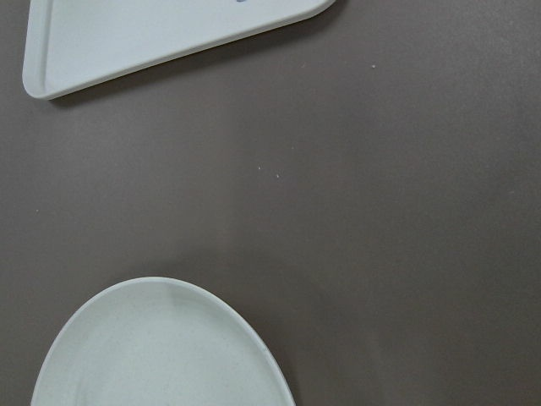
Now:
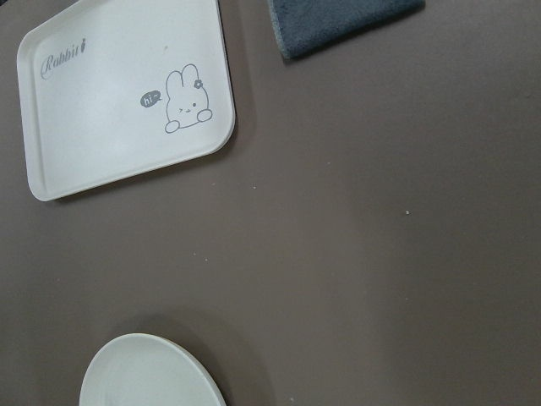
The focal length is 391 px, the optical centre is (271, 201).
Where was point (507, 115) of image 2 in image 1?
out of view
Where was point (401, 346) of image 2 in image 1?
out of view
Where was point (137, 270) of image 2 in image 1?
[160, 194]
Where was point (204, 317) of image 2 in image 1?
[263, 265]
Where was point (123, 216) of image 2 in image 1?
[151, 119]
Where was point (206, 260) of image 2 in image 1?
[278, 176]
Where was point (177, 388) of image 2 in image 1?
[203, 379]
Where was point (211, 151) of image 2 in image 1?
[307, 14]
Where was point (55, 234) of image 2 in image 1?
[44, 148]
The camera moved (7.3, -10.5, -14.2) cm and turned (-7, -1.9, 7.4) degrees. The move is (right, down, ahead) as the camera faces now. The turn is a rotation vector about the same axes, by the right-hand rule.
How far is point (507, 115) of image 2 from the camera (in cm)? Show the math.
Same point in image 1: out of view, so can't triangulate
Depth ≈ 27.6 cm
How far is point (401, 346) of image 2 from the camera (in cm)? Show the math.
Same point in image 1: out of view, so can't triangulate
Depth ≈ 30.5 cm
